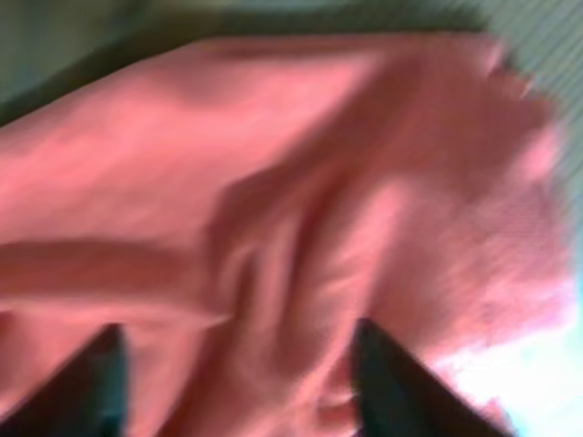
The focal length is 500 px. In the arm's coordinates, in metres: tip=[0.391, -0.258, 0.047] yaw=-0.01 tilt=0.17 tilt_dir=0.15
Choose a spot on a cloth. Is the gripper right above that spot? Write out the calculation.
Cloth: pixel (279, 187)
Where the gripper would land: (204, 225)
Offset right in the picture ≈ 0.022 m
Offset up in the picture ≈ 0.010 m
Picture right, in the arm's axes = (cos(yaw), sin(yaw)) = (cos(-0.01), sin(-0.01)) = (1.000, -0.010)
Picture up, in the arm's axes = (-sin(yaw), cos(yaw)) = (0.010, 1.000)
Move = offset right * picture right + offset up * picture up = 0.022 * (1.000, -0.010) + 0.010 * (0.010, 1.000) = (0.022, 0.010) m
Target = tip + move = (0.391, -0.258) + (0.022, 0.010) = (0.413, -0.248) m
Length of the move = sqrt(0.022^2 + 0.010^2) = 0.024 m
Lined up (within 0.02 m)? 0.024 >= 0.02, so no
